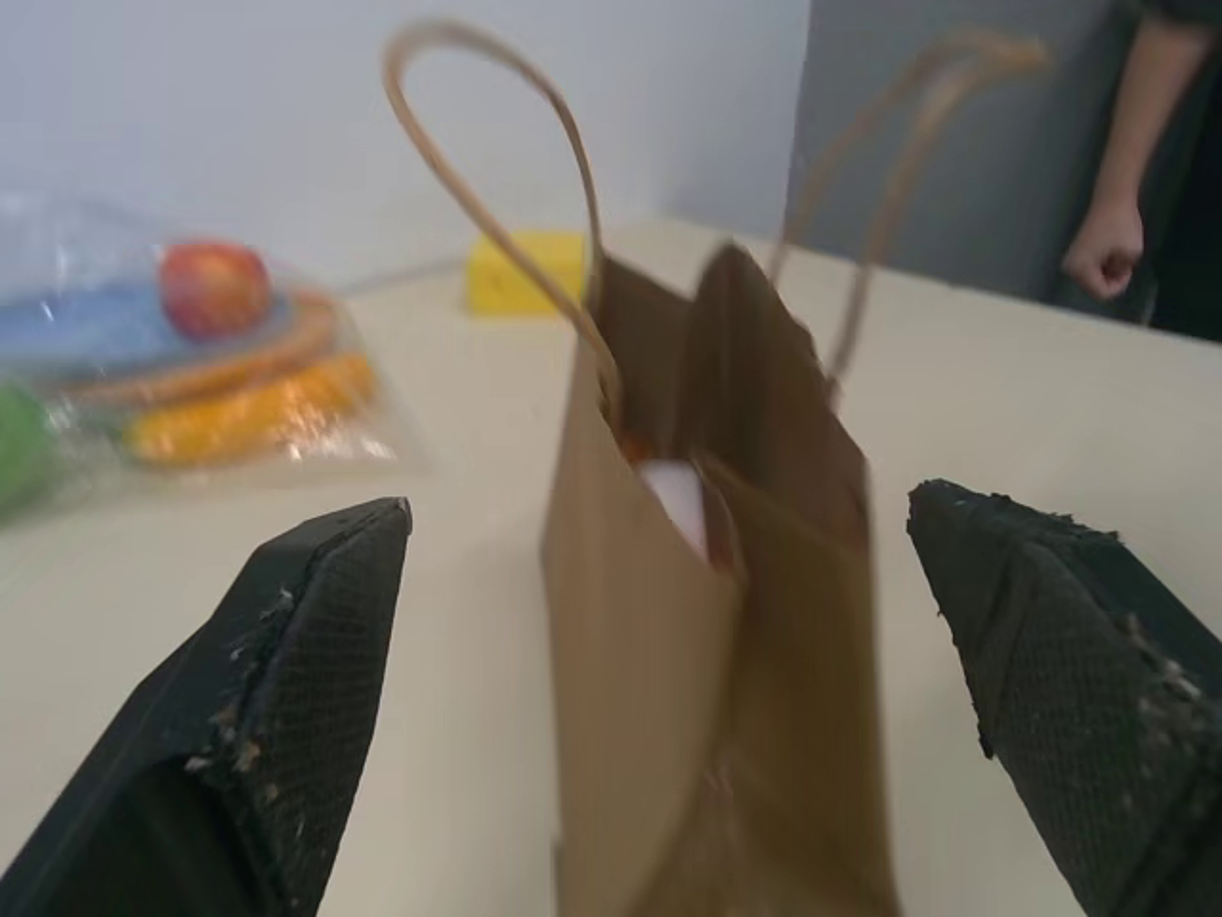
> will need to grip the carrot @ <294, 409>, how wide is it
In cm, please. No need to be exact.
My estimate is 4cm.
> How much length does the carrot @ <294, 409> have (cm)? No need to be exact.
That's around 14cm.
